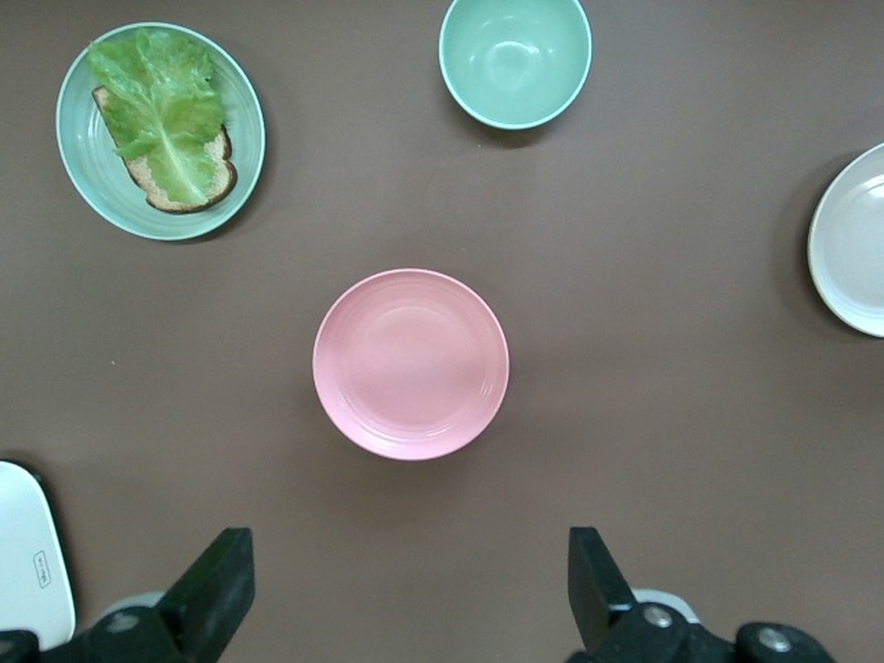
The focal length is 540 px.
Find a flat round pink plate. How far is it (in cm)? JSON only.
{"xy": [410, 362], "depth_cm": 56.3}
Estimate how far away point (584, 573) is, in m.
0.131
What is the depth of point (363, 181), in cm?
53.9
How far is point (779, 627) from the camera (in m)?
0.098
